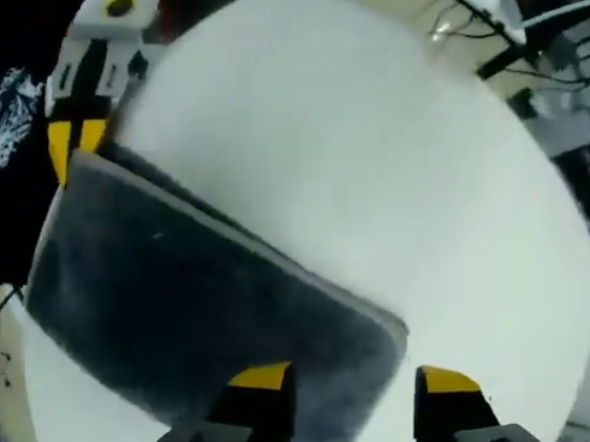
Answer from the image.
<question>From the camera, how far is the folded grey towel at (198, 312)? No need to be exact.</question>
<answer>About 17 cm.</answer>
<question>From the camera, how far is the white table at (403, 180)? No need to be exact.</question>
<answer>About 24 cm.</answer>
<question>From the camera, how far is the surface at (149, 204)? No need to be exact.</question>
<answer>About 18 cm.</answer>
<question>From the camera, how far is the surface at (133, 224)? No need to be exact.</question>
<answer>About 18 cm.</answer>
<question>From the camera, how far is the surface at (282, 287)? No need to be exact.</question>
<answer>About 18 cm.</answer>
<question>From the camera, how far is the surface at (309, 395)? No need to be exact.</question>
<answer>About 17 cm.</answer>
